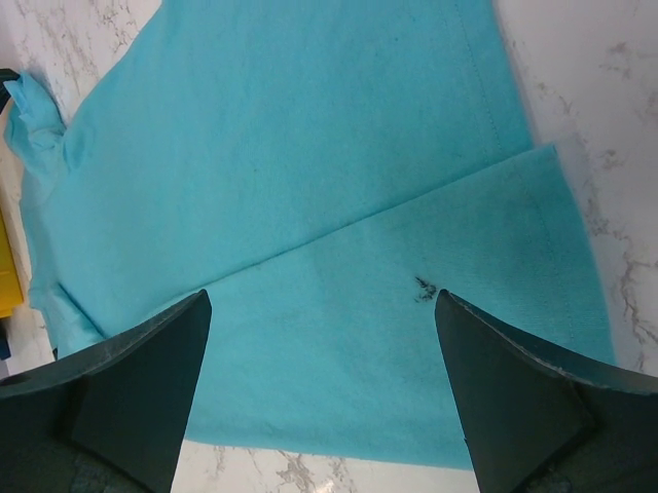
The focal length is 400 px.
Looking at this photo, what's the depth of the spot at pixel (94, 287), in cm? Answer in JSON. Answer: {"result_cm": 42.4}
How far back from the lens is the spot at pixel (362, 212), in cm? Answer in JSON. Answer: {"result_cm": 20.1}
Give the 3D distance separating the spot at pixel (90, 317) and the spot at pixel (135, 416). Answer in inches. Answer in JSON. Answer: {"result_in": 16.3}
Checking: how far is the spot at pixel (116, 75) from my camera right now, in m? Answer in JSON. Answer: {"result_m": 0.332}
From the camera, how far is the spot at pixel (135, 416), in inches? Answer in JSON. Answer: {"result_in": 3.6}
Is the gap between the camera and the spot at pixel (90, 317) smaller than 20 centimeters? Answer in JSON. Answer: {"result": false}
